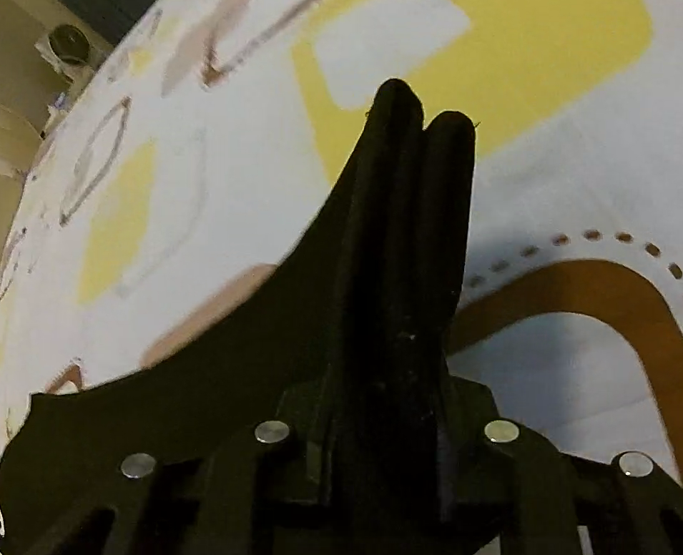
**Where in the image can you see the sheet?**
[674, 133]

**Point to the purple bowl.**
No purple bowl in view, so I can't say.

